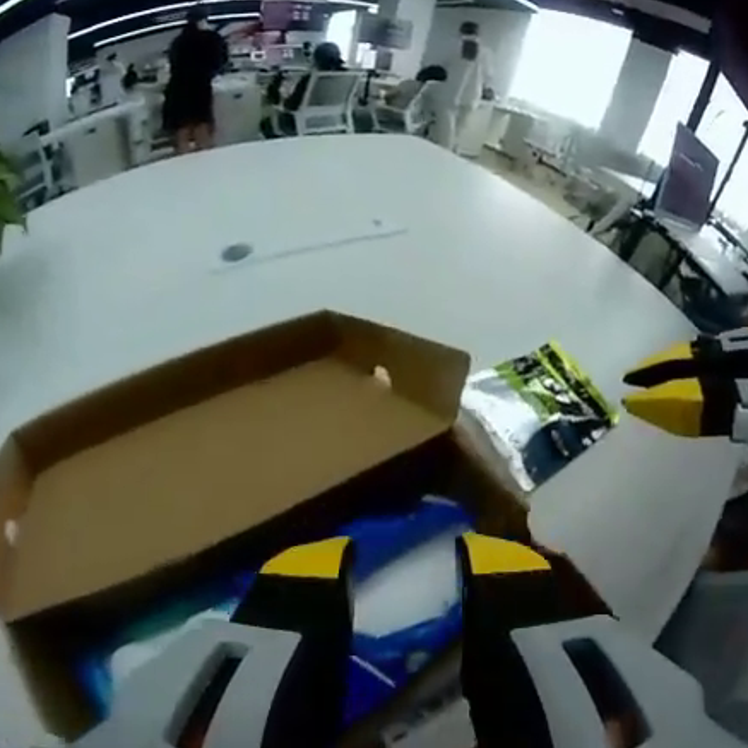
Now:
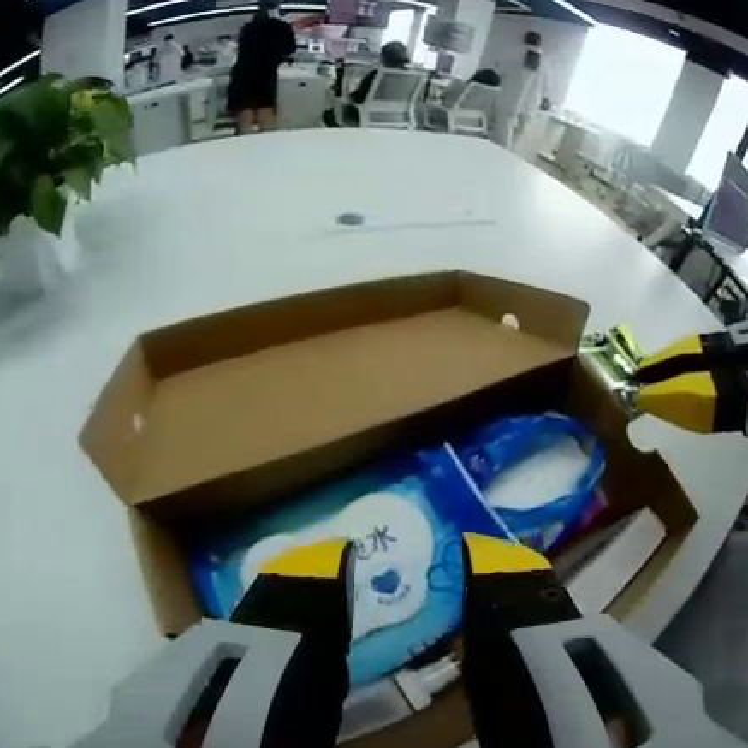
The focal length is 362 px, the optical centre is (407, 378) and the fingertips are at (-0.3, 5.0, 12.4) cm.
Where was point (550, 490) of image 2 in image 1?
[410, 611]
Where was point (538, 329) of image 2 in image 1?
[409, 390]
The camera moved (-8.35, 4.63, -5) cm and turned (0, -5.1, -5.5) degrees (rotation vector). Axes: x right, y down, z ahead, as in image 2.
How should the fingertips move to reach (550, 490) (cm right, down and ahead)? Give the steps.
Match in image 1: (410, 611)
Lens distortion: too large to triangulate
Estimated depth: about 21.7 cm
Right of the camera: about 9.4 cm
Down from the camera: about 7.4 cm
From the fingertips = (right, down, depth) - fingertips = (9.4, 7.4, 21.7) - (-0.3, 5.0, 12.4) = (9.7, 2.4, 9.3) cm
If I closed now, would that point be between the fingertips? no
